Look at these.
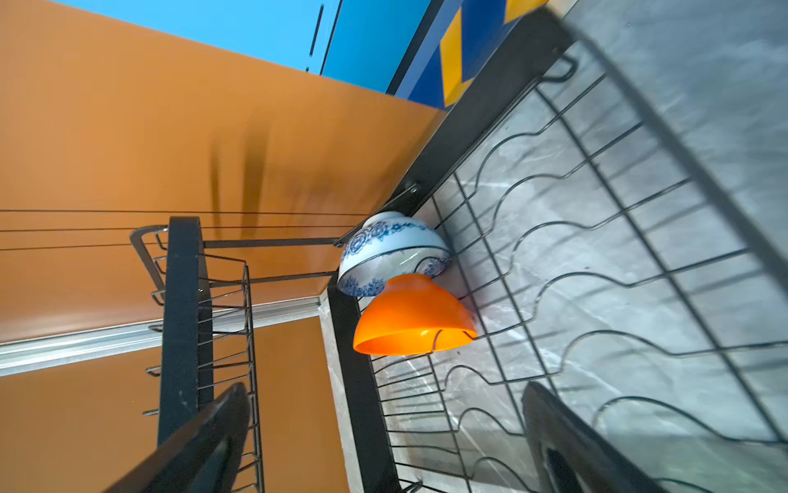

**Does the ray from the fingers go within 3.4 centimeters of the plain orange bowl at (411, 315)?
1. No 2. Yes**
1

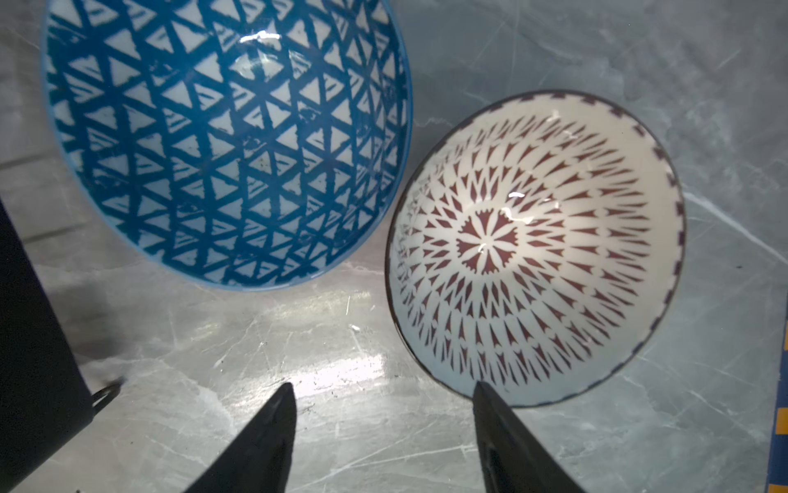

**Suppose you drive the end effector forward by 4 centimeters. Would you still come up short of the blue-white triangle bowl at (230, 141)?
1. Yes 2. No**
1

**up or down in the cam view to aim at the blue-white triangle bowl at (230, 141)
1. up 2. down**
1

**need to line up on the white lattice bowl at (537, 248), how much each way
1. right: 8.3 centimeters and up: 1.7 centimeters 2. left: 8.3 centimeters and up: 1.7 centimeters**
1

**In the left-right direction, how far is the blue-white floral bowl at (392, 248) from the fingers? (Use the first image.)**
right: 0.9 centimeters

